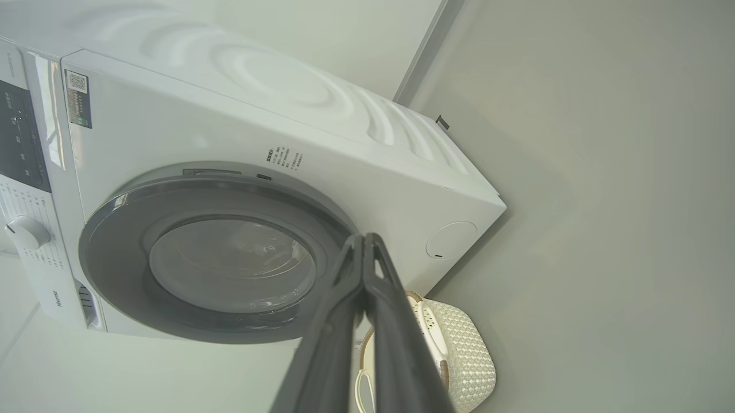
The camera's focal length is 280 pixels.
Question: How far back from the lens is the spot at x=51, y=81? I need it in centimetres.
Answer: 19.5 centimeters

